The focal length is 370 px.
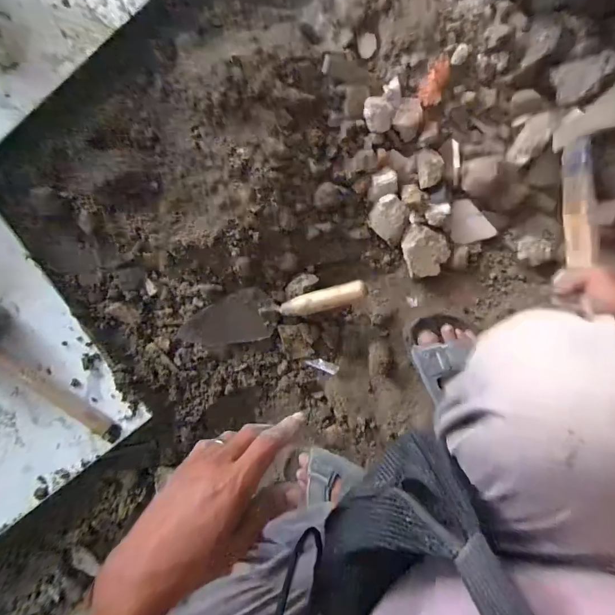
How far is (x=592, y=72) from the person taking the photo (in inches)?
20.62

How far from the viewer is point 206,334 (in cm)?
62.1

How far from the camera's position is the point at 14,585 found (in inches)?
25.95

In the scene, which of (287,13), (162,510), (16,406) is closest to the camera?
(162,510)

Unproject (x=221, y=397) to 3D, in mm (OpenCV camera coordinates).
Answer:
(-150, 154, 637)

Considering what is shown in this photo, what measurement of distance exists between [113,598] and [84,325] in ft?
1.527

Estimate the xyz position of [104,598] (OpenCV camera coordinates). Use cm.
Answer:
(-12.7, 18.1, 23.0)

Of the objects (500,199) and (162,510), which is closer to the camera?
(162,510)

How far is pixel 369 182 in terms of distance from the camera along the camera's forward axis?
58.3cm

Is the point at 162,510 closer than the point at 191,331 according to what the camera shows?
Yes

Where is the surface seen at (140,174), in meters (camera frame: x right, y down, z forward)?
(-0.272, -0.216, 0.590)

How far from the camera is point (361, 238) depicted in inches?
23.67

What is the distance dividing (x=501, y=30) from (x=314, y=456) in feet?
2.287

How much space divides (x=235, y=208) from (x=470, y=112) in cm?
38.1

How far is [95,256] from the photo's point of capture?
607 mm

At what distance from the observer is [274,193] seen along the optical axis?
555mm

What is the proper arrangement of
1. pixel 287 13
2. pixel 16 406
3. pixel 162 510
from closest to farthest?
pixel 162 510 < pixel 287 13 < pixel 16 406

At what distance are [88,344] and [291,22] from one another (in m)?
0.595

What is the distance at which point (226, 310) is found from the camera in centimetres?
60.9

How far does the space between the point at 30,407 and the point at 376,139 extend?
721 mm

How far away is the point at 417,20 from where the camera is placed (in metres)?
0.530

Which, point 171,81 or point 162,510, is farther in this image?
point 171,81

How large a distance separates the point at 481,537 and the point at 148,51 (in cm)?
73.3
